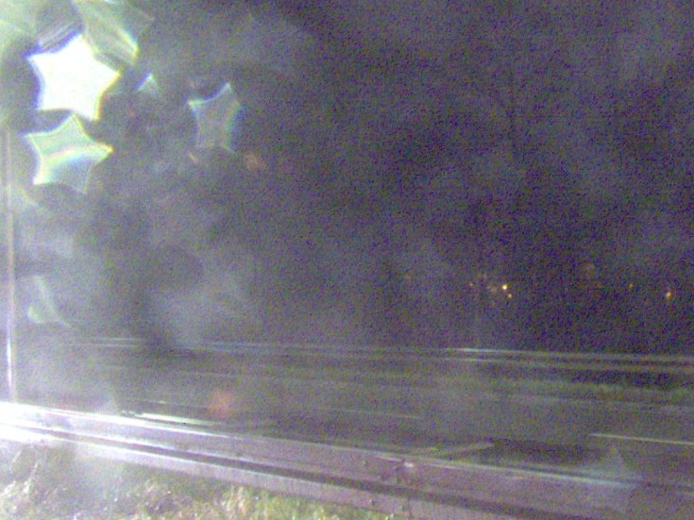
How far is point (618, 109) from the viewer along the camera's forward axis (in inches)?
1334

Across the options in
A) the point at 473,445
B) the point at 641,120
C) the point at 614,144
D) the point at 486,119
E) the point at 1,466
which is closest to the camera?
the point at 1,466

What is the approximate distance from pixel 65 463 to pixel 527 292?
1656 inches

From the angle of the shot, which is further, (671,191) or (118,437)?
(671,191)

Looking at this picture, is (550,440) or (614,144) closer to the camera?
(550,440)

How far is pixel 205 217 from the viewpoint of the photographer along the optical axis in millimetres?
67275

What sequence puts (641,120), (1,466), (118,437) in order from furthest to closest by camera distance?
(641,120) → (1,466) → (118,437)

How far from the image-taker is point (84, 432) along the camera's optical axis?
6996 mm

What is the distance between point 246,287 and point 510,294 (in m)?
16.6

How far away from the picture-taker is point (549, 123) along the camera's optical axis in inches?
1359

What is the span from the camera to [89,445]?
22.3 feet

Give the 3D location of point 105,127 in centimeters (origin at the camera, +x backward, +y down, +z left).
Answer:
(-7810, -994, 1840)

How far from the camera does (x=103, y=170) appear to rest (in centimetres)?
7843

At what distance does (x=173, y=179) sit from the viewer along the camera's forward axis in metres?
67.6

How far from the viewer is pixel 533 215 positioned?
157ft

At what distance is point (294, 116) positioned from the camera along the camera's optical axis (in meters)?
50.1

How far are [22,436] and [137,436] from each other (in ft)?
6.14

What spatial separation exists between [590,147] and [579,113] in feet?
7.25

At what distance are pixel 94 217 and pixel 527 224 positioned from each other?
71.9ft

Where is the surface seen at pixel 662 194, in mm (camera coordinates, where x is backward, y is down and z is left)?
(-35838, -2553, -12404)

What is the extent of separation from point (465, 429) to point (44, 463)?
5.42m

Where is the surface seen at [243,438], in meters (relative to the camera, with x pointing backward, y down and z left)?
(-6.29, 1.13, 0.65)

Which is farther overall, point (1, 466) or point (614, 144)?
point (614, 144)
